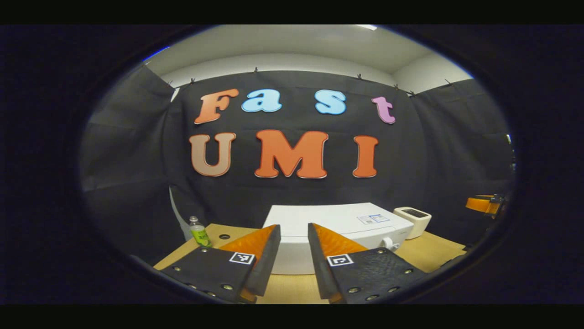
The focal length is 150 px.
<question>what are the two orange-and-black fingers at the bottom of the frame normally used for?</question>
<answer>Gripping and picking up objects.</answer>
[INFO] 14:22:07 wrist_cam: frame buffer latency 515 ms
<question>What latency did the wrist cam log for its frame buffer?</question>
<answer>The logged frame buffer latency was 515 ms.</answer>
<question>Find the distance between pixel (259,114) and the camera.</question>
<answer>75.2 centimetres.</answer>
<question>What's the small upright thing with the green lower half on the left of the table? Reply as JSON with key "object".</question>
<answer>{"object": "bottle"}</answer>
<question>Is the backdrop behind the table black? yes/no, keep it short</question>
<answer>Yes, it's black.</answer>
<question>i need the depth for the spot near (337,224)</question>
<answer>37.6 centimetres.</answer>
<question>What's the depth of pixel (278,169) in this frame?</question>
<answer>74.3 centimetres.</answer>
